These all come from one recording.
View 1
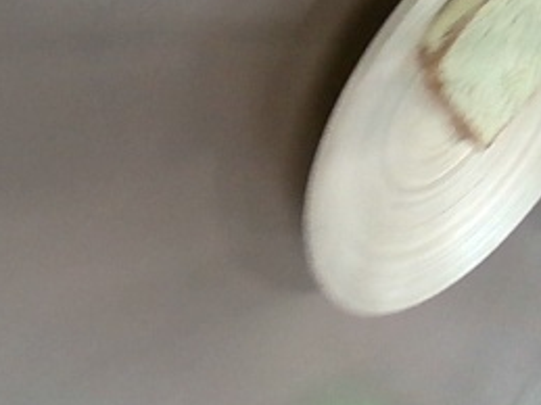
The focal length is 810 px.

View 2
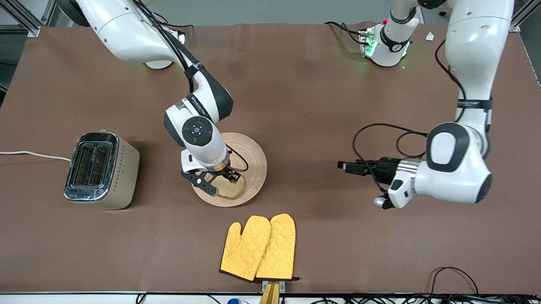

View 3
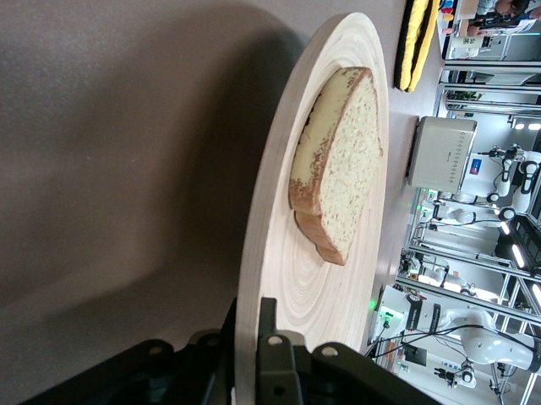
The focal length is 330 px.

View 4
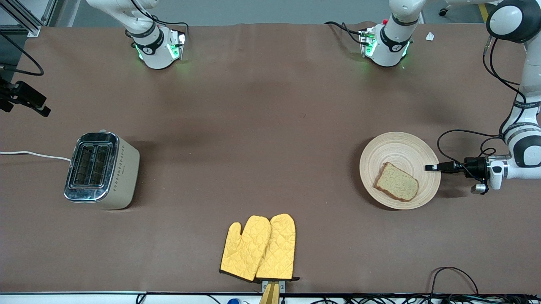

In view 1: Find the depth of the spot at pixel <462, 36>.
Around 476 mm.
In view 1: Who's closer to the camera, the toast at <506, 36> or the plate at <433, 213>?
The toast.
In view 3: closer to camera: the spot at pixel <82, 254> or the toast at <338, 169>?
The spot at pixel <82, 254>.
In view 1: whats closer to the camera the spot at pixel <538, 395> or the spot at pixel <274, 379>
The spot at pixel <274, 379>.
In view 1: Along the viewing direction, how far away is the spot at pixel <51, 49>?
Around 353 mm.
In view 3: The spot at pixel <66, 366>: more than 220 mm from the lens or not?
No.
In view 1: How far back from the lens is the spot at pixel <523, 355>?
Around 1012 mm.
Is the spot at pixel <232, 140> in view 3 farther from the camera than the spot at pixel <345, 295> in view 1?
No.
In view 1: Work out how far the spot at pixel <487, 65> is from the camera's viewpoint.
Around 513 mm.
